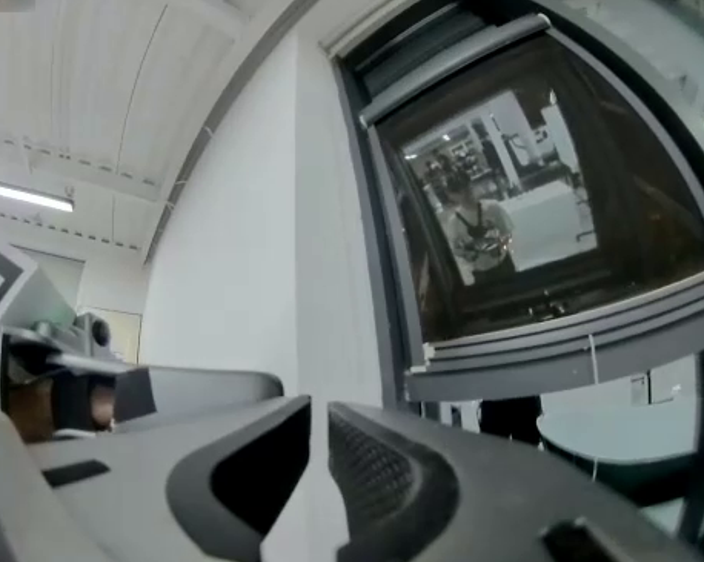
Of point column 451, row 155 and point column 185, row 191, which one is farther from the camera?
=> point column 185, row 191
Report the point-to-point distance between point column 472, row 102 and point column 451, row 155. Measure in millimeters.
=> 164 mm
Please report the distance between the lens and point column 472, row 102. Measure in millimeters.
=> 469 mm
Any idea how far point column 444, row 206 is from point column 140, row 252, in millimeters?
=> 3951 mm
